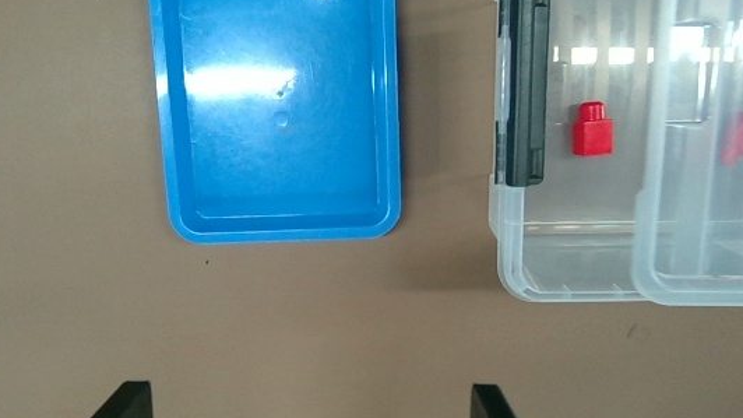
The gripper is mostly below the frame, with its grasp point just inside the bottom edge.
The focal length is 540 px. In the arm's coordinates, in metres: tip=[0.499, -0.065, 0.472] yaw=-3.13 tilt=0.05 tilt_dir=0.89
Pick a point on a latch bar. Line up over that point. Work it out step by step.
Latch bar: at (525, 73)
Going straight down, the gripper lands at: (349, 213)
Offset right in the picture ~ 0.149 m
Offset up in the picture ~ 0.134 m
Picture right, in the arm's axes = (cos(yaw), sin(yaw)) = (cos(-3.13), sin(-3.13)) = (-1.000, -0.012)
Picture up, in the arm's axes = (-sin(yaw), cos(yaw)) = (0.012, -1.000)
Move = offset right * picture right + offset up * picture up = 0.149 * (-1.000, -0.012) + 0.134 * (0.012, -1.000) = (-0.147, -0.136) m
Goal = tip + move = (0.499, -0.065) + (-0.147, -0.136) = (0.352, -0.201) m
Length of the move = sqrt((-0.147)**2 + (-0.136)**2) = 0.200 m
Lined up before moving (within 0.02 m)? 0.200 >= 0.02, so no
